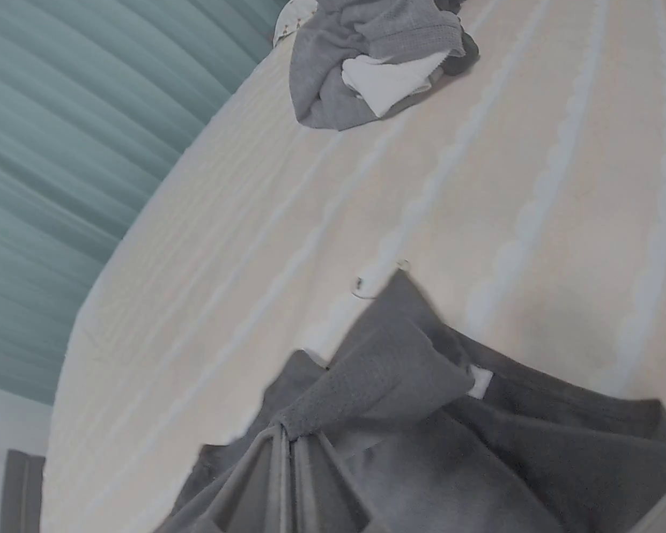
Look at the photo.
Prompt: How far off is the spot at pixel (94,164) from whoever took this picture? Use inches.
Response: Maybe 38.9in.

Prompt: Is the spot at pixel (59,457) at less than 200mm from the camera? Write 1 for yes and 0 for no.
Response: 0

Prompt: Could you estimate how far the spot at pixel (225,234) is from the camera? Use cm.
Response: Its depth is about 35.6cm.

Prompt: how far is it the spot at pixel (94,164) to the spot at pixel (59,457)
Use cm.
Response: Approximately 124.7cm.

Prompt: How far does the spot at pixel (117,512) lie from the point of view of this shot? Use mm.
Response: About 203mm from the camera.

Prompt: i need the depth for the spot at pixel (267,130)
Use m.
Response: Roughly 0.463m.

